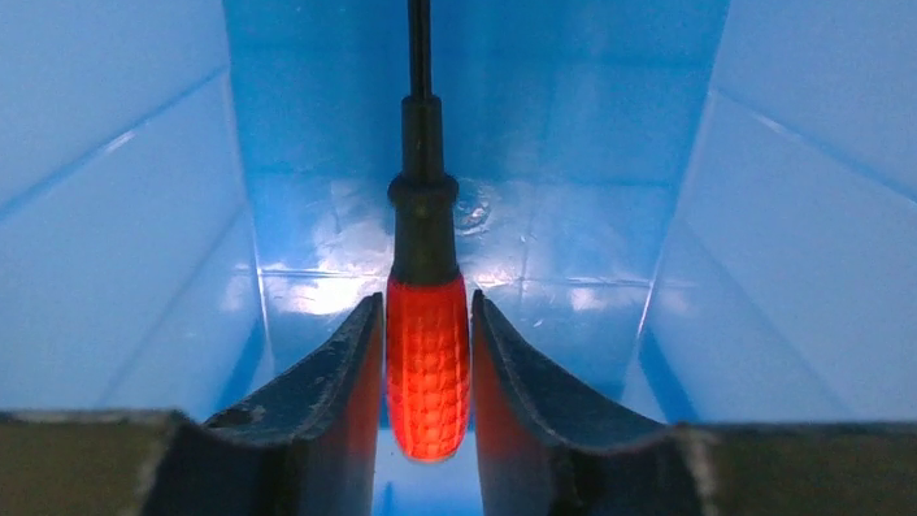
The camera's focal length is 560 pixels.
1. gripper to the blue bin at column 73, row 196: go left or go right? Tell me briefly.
Left, judging by the image.
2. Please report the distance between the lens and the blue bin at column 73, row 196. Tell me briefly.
8.5 centimetres or so.
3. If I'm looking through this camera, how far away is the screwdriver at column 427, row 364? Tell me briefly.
Approximately 13.5 centimetres.
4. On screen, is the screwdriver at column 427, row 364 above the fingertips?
No.
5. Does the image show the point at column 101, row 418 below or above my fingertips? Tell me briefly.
The point at column 101, row 418 appears below the fingertips in the image.
